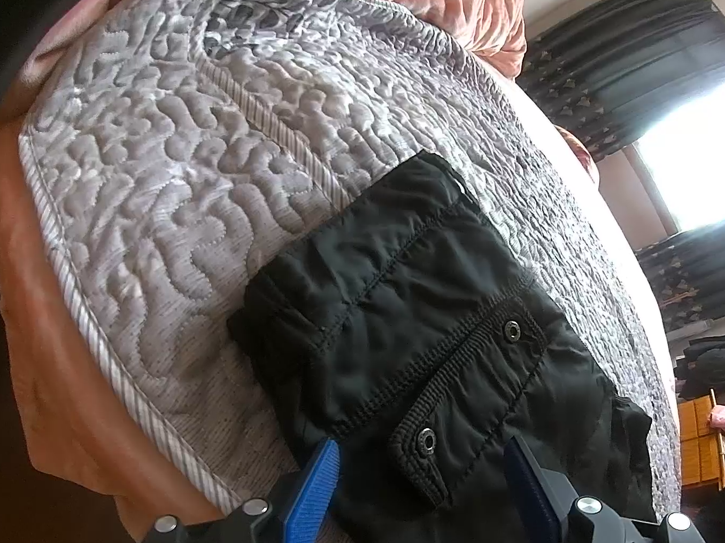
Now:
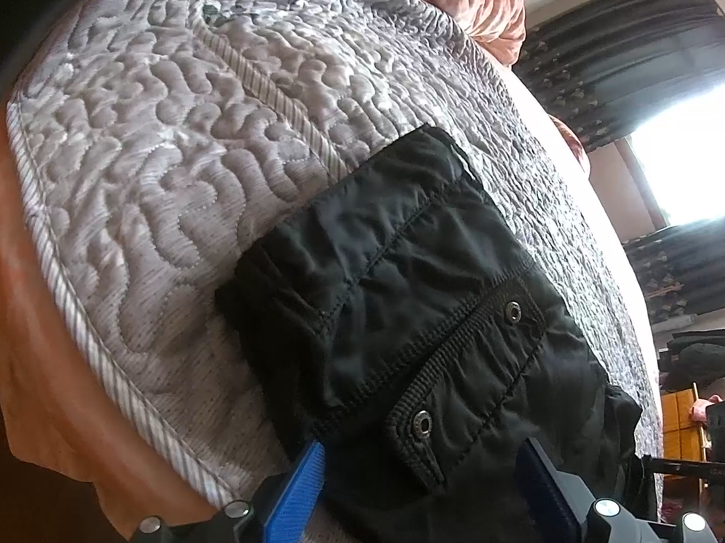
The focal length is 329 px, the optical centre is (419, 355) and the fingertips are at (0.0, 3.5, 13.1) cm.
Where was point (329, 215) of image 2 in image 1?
[326, 244]
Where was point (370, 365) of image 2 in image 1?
[373, 383]
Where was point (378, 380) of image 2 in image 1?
[382, 398]
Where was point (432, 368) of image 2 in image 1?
[434, 387]
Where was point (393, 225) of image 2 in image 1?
[389, 252]
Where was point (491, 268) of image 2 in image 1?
[488, 289]
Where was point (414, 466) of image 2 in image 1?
[419, 482]
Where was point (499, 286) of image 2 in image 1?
[497, 306]
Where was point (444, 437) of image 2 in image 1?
[448, 453]
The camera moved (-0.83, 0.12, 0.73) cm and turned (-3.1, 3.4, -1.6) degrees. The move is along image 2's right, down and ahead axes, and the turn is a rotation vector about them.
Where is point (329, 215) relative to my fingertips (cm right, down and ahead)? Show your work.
In image 1: (326, 244)
Lens distortion: too large to triangulate
Depth ~ 11.5 cm
Right of the camera ~ -3.5 cm
Down from the camera ~ -5.4 cm
Offset = (right, down, depth) - fingertips = (-3.5, -5.4, 11.5) - (0.0, 3.5, 13.1) = (-3.5, -8.9, -1.6) cm
Between the fingers? no
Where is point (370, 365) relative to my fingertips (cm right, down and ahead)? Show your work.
In image 1: (373, 383)
Lens distortion: small
With the camera's turn undone = (373, 383) rotated by (3.1, -3.4, 1.6) degrees = (353, 364)
Parallax in x = 353 - 370 = -17 px
Pixels from centre = 353 - 419 = -66 px
Depth = (focal length * move right - pixels from centre * move ahead) / parallax = (329 * (-0.83) - (-66) * 0.73) / (-17) = (-273.07 - (-48.18)) / (-17) = -224.89 / (-17) = 13.2 cm
Right of the camera = (x - centre x) * depth / focal length = (370 - 419) * 13.2 / 329 = -2.0 cm
Down from the camera = (y - centre y) * depth / focal length = (365 - 355) * 13.2 / 329 = 0.4 cm
Offset = (right, down, depth) - fingertips = (-2.0, 0.4, 13.2) - (0.0, 3.5, 13.1) = (-2.0, -3.1, 0.1) cm
Between the fingers? no
